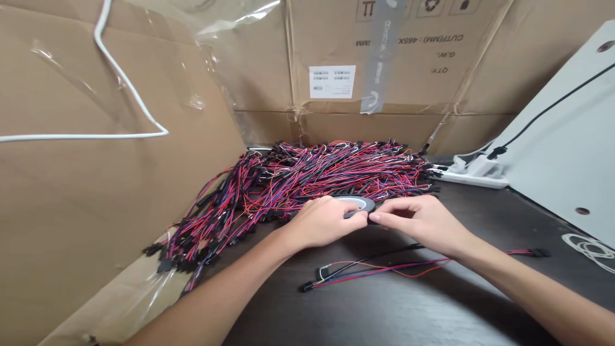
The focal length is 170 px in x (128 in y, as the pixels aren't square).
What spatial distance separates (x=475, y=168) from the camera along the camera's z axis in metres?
0.371

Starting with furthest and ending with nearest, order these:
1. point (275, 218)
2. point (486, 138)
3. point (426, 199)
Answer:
point (486, 138) > point (275, 218) > point (426, 199)

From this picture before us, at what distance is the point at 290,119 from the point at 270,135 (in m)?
0.104

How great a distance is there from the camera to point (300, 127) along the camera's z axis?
0.490 meters

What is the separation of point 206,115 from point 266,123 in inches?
7.30

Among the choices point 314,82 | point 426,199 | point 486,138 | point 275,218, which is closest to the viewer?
point 426,199

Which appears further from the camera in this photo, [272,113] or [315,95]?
[272,113]

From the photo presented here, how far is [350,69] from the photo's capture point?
34.8 centimetres

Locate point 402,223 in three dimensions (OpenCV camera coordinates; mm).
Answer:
(110, 78, 193)

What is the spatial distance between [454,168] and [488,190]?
0.095m

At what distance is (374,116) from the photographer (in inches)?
16.42

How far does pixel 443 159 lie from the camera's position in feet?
1.587

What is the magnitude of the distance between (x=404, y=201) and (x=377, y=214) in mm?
42

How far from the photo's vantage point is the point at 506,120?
390 mm

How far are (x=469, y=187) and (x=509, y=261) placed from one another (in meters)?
0.300

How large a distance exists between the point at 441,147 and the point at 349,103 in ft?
0.986

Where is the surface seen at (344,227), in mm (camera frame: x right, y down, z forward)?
(45, 88, 206)

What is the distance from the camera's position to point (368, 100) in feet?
1.269

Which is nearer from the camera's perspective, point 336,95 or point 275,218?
point 275,218

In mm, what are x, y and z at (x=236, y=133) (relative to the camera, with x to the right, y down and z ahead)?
(-194, -146, 470)

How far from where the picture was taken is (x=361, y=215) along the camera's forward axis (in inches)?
8.70

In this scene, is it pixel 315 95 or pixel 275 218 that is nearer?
pixel 275 218

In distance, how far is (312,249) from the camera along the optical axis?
10.28 inches
